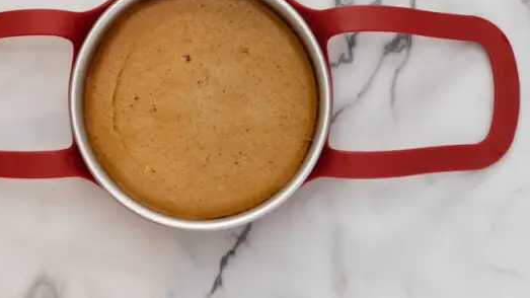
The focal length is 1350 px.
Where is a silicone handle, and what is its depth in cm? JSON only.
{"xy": [439, 30], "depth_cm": 98.0}
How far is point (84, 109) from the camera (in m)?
0.966
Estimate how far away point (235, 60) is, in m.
0.968
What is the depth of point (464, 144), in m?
0.999
